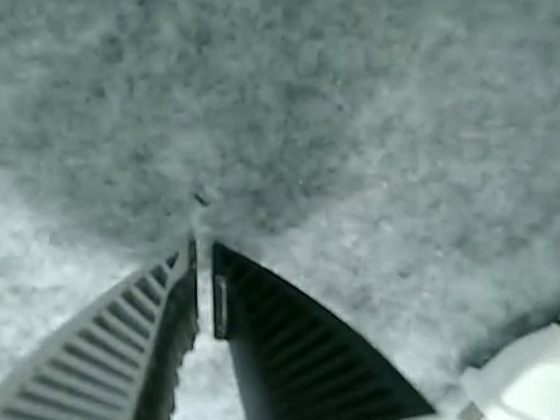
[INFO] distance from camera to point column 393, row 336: 14 cm.
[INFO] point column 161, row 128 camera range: 11 cm.
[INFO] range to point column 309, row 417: 8 cm.
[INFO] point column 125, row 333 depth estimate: 10 cm.
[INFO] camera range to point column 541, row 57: 11 cm.
